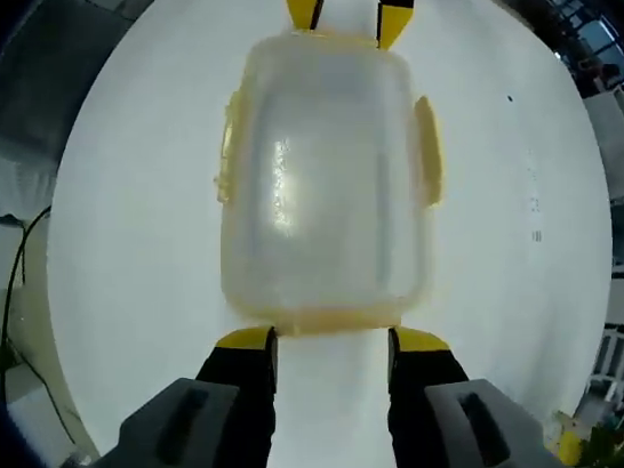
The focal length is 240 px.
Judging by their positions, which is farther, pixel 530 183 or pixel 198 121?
pixel 530 183

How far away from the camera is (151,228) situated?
16.9 cm

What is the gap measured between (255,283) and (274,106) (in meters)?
0.144

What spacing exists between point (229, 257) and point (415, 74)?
0.867 ft

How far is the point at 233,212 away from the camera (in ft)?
0.580

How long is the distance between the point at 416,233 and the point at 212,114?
20.7 centimetres

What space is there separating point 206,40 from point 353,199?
24.1 centimetres

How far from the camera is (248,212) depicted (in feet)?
0.576

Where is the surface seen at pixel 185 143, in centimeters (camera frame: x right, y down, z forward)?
(-11.0, -7.6, 17.7)

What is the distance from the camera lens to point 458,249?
197mm

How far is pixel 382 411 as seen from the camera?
179 mm

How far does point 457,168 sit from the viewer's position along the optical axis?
0.668 ft

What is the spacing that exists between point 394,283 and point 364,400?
113mm

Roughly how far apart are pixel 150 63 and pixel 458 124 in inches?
14.06

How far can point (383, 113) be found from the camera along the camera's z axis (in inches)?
7.67

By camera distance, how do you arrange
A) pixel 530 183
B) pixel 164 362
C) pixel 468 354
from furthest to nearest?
1. pixel 530 183
2. pixel 468 354
3. pixel 164 362

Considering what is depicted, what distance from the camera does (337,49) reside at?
0.193m

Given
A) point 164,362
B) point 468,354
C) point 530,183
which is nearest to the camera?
point 164,362

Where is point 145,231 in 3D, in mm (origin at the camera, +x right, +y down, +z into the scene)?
(-140, -1, 168)

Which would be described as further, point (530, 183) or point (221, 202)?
point (530, 183)

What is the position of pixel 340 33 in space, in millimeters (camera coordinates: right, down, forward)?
(27, -220, 197)

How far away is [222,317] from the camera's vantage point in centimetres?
17.2

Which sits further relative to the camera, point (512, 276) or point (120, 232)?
point (512, 276)
